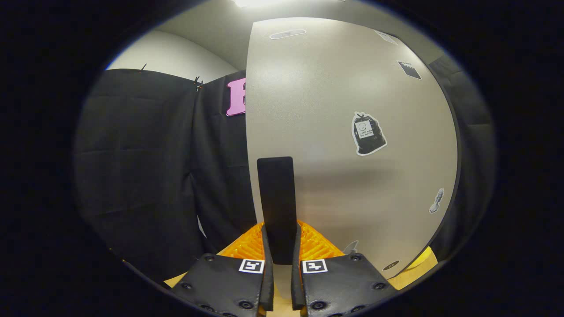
What is the true 3D distance from the smooth grey cabinet door @ [352, 176] to the spot at pixel [217, 128]? Tell me briefly.
roughly 89.1 centimeters
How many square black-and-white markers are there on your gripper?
There are two square markers on the gripper.
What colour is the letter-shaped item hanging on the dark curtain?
Pink
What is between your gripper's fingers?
A black upright handle
